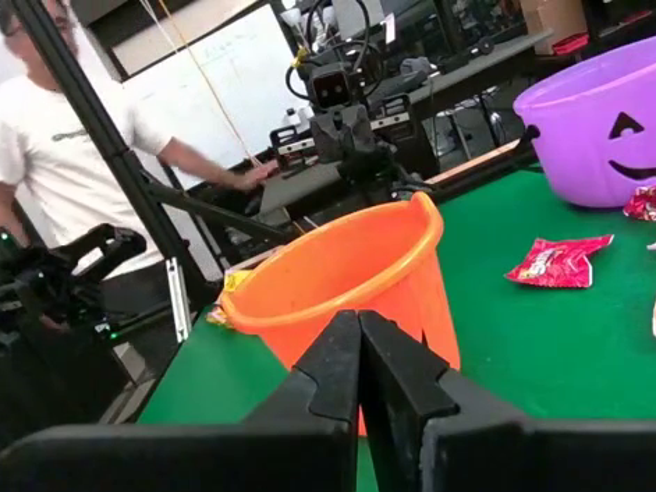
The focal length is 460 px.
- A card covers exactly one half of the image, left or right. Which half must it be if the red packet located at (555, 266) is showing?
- Left
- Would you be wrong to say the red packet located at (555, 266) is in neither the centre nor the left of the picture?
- No
